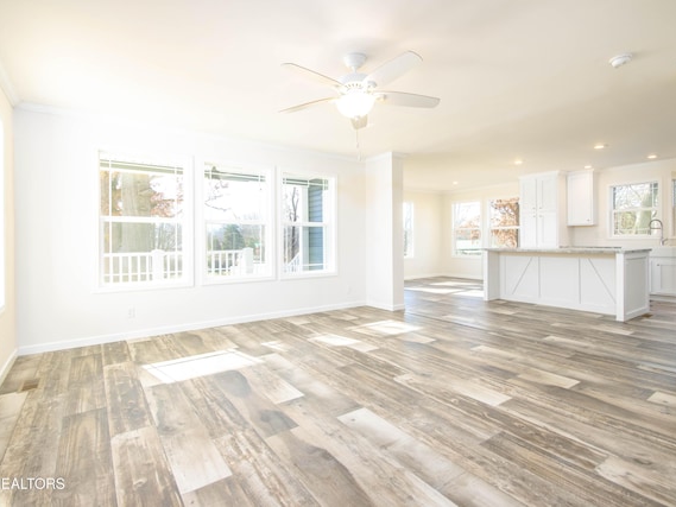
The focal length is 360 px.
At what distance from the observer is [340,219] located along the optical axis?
5.98 metres

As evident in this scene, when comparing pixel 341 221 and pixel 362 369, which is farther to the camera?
pixel 341 221

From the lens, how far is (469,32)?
2.46m

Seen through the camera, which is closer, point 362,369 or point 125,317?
point 362,369

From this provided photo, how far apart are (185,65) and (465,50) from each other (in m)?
2.21

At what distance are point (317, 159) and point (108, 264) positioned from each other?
3.28 metres

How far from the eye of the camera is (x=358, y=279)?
6.24 m

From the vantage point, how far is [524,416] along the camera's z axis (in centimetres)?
231

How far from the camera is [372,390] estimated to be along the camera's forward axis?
274 cm

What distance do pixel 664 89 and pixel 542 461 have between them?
3769 mm

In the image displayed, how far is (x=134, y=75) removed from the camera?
3055mm

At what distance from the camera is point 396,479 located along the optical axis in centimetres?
171

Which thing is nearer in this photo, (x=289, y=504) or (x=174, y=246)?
(x=289, y=504)

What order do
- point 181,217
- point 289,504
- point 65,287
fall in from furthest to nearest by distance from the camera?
point 181,217 > point 65,287 > point 289,504

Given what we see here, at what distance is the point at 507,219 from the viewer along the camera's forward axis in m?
9.61

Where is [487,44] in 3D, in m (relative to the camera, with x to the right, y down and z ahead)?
(1.10, -1.53, 2.62)

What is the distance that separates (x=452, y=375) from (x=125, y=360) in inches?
121

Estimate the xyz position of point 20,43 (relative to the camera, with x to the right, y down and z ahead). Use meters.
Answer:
(-2.28, -1.51, 2.56)

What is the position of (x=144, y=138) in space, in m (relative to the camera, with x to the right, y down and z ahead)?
(-2.34, -1.39, 4.31)

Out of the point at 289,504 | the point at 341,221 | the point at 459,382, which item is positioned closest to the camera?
the point at 289,504

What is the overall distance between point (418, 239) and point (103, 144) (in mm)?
8287

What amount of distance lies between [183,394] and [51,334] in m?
2.20

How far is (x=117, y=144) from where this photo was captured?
4145mm
